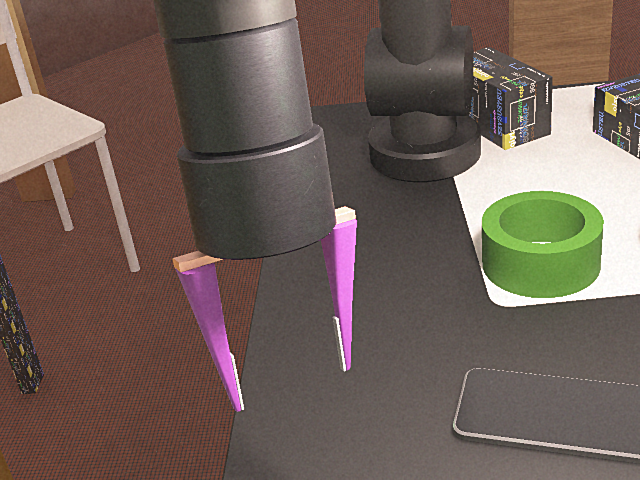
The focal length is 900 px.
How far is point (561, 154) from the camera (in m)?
1.01
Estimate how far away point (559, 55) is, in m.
3.21
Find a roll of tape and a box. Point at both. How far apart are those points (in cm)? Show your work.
Roll of tape: at (542, 260), depth ≈ 77.4 cm
Box: at (510, 99), depth ≈ 100.5 cm
Difference across the image ≈ 17.6 cm
Depth difference = 100.5 − 77.4 = 23.1 cm
Total distance = √(difference across the image² + depth difference²) = √(17.6² + 23.1²) = 29.0 cm
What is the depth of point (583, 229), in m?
0.79
